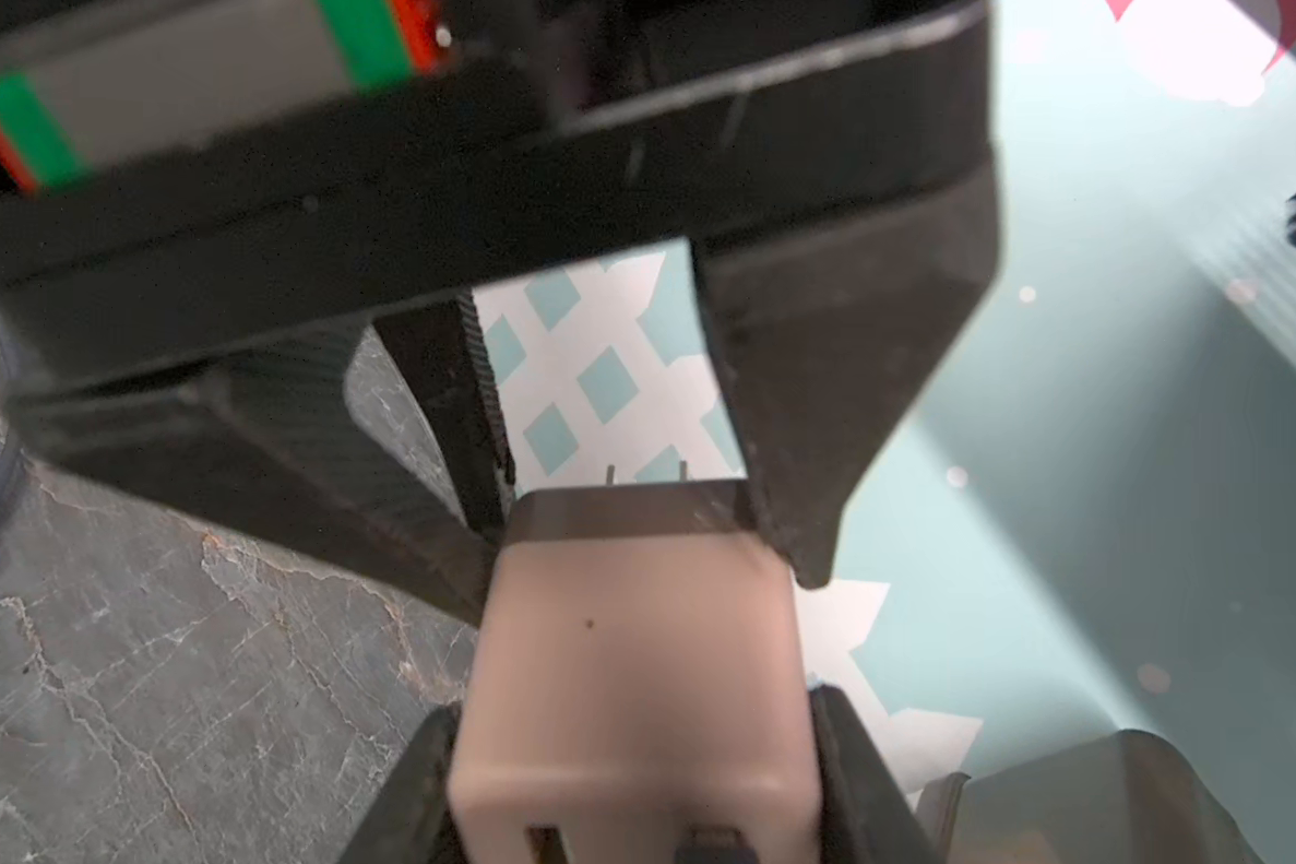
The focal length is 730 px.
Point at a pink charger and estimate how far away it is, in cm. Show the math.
Location: (635, 731)
Endpoints: (465, 699), (806, 696)
Span in the image = √((806 − 465)² + (699 − 696)²) = 341 px
Actual span ≈ 3.8 cm
Distance = focal length × actual span / span in the image = 730 × 3.8 / 341 = 8.1 cm
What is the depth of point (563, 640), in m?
0.087
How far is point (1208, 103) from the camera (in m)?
0.257
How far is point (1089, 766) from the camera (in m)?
0.245
